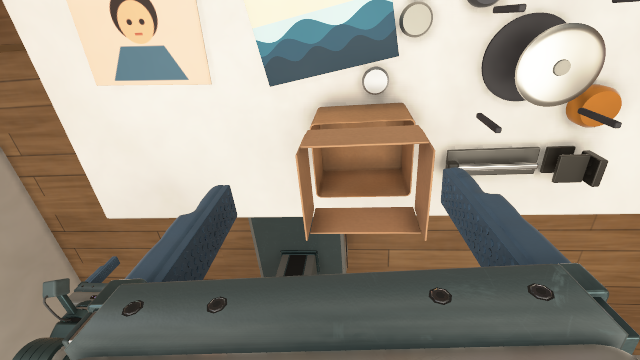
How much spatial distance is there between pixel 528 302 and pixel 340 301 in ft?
0.13

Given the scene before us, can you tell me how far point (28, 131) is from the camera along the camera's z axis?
160.8 cm

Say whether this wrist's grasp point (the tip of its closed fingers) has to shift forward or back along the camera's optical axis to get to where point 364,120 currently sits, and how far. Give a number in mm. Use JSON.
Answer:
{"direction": "forward", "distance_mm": 357}

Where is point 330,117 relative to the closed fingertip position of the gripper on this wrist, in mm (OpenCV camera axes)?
(11, -121, 390)

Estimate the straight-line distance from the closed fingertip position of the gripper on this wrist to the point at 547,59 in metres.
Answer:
0.48

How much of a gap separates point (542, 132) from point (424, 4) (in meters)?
0.35

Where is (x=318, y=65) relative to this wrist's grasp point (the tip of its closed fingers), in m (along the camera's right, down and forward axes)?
(-0.011, -0.230, 0.431)

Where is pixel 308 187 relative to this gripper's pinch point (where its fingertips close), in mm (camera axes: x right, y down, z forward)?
(-27, 5, 334)

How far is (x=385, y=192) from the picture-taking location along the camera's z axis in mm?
591

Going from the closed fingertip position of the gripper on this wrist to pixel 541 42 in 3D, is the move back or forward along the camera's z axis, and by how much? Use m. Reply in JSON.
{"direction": "forward", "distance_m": 0.283}

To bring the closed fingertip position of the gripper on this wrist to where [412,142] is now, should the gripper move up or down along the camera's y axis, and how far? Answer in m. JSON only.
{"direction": "up", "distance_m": 0.058}

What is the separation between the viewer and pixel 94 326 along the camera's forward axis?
0.226ft

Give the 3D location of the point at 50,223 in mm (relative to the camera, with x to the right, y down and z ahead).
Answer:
(-1681, 271, 1901)

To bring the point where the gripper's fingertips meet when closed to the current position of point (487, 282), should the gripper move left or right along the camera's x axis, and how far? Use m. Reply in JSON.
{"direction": "right", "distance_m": 0.030}

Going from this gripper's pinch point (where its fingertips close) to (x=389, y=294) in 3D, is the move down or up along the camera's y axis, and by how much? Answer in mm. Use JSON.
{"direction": "down", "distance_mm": 19}

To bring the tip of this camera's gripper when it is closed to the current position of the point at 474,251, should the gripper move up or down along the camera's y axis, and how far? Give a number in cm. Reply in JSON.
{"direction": "down", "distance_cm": 2.2}

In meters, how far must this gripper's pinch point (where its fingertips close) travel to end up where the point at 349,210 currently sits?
0.39

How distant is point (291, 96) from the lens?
63.1 cm

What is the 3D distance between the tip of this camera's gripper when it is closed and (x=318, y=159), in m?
0.46

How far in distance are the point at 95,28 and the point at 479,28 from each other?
2.400 ft
